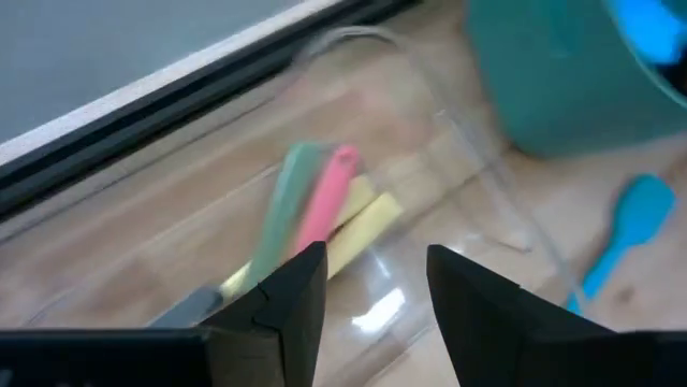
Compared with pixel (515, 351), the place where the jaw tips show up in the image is higher.
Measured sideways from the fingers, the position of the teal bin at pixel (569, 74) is 109 mm to the right.
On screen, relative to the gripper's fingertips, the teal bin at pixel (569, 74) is higher.
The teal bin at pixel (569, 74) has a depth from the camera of 185 mm.
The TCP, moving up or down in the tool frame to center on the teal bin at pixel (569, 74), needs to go 54 mm up.
